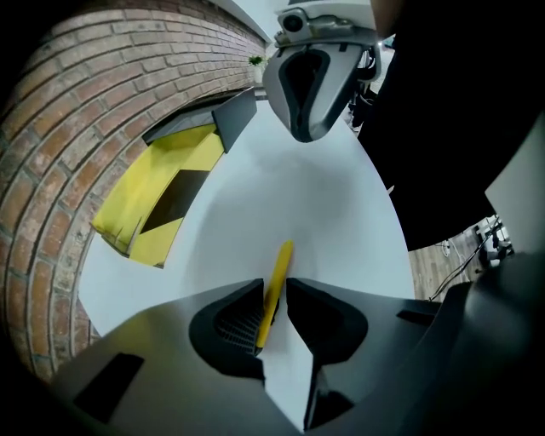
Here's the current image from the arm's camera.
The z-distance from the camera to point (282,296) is 11 centimeters.
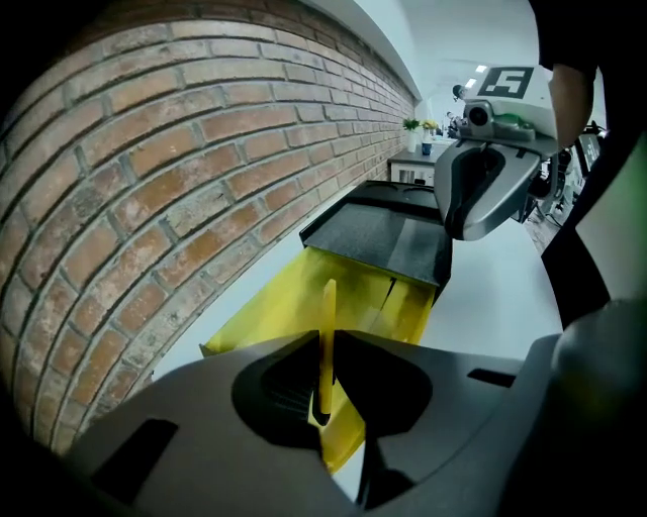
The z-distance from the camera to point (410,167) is 84 centimeters.
